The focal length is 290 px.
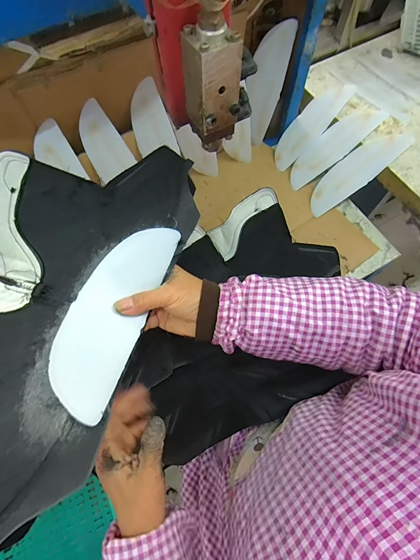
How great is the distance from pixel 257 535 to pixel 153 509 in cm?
9.5

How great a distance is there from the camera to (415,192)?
54.1 centimetres

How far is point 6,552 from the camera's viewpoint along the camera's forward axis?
0.65 meters

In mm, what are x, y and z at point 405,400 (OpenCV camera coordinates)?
(158, 97, 232)

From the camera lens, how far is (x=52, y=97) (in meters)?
0.44

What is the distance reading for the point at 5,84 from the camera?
0.41m

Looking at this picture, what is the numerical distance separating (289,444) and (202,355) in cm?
16.6

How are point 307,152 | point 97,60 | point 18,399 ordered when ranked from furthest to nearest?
point 307,152 > point 97,60 > point 18,399

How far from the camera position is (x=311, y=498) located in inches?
8.86

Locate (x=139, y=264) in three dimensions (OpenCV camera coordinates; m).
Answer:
(-0.078, -0.017, 0.317)

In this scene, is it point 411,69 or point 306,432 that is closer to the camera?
point 306,432

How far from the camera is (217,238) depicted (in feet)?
1.57

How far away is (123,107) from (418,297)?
0.53 meters

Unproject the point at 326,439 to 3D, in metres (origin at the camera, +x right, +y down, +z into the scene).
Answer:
(0.108, 0.147, 0.265)

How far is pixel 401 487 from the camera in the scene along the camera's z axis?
0.18 metres

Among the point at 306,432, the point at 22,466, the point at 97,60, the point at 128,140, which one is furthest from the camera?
the point at 128,140

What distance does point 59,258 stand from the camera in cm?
30.1

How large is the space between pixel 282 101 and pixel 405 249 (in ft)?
3.60

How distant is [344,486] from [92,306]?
0.862 ft

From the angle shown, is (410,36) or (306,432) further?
(410,36)

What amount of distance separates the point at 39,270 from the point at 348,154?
60.9 cm

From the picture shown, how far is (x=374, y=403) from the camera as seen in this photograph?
273 millimetres
